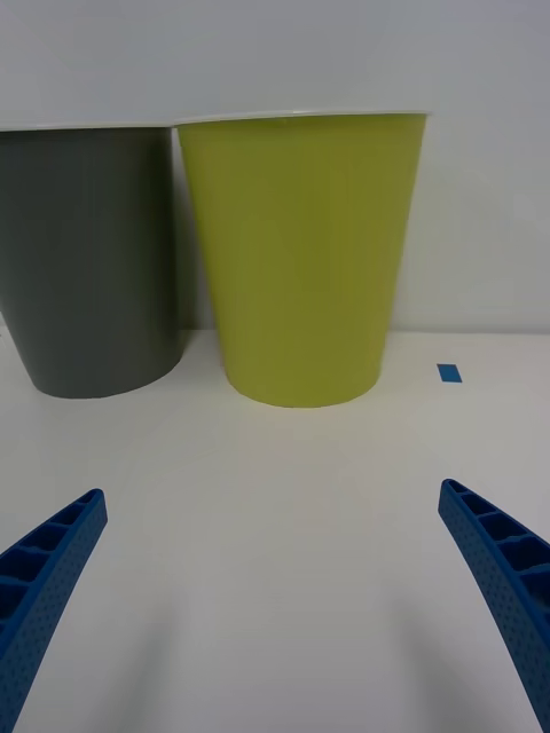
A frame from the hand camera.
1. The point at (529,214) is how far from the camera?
About 47.3 centimetres
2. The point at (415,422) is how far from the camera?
About 37.7 centimetres
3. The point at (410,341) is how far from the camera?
About 52.1 centimetres
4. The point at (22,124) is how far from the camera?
About 48.1 centimetres
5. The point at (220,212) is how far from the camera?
About 33.1 centimetres
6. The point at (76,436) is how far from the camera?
About 37.2 centimetres
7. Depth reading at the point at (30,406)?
About 41.7 centimetres
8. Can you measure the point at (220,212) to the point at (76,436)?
About 21.7 centimetres
